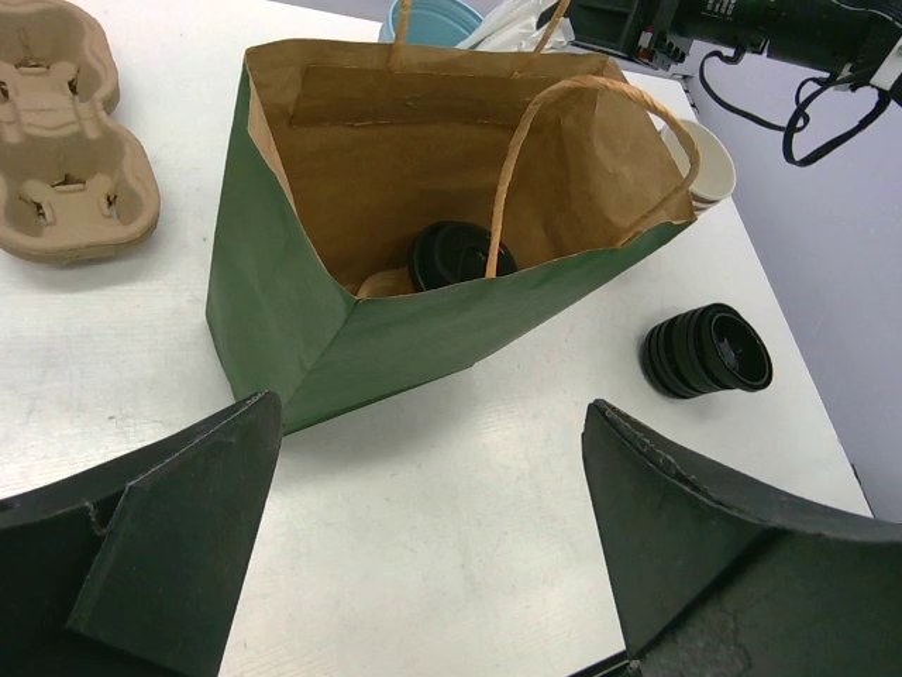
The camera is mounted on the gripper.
With respect to the gripper tips, the lateral displacement of the bag near (x=361, y=144) is 0.046 m to the left.
Ignoring sideways offset, the bag near (x=361, y=144) is ahead of the fingertips along the approach axis by 0.197 m.
Measured at the fingertips, my distance to the light-blue cup near (x=440, y=21) is 0.438 m.
